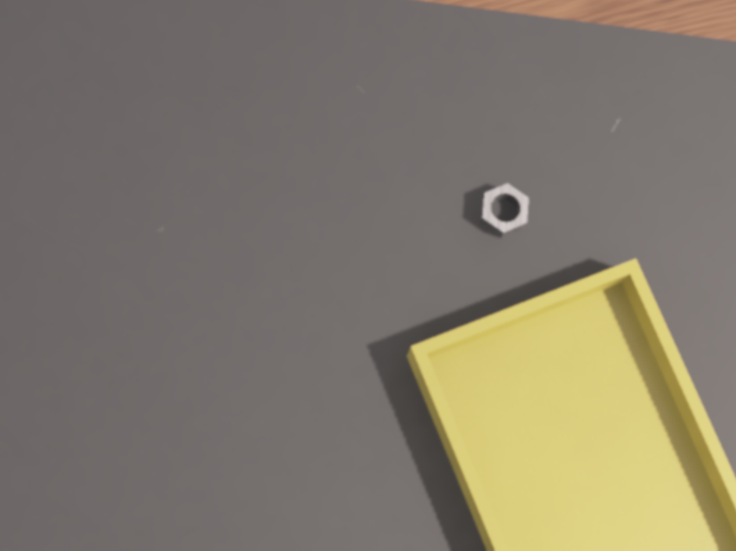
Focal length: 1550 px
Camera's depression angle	76 degrees
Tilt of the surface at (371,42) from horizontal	0 degrees
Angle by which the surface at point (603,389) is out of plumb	90 degrees
